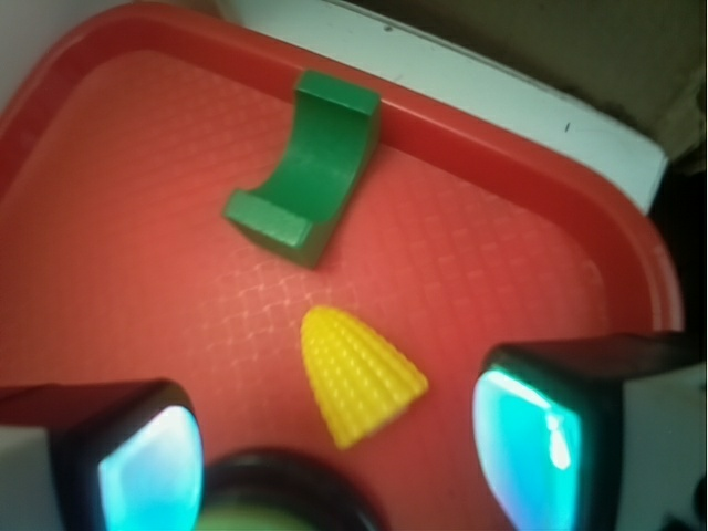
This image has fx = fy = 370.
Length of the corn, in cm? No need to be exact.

4 centimeters.

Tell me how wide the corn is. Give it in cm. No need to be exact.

3 centimeters.

